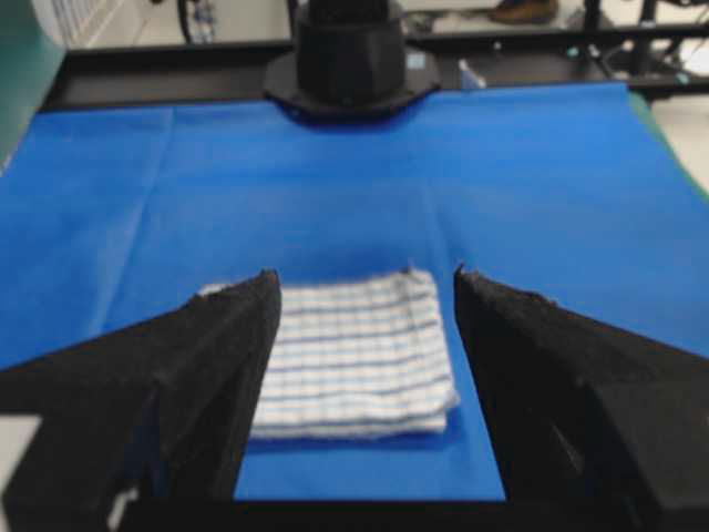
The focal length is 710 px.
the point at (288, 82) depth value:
846 mm
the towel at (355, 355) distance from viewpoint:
504 mm
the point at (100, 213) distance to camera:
662 mm
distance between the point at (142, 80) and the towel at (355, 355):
570 mm
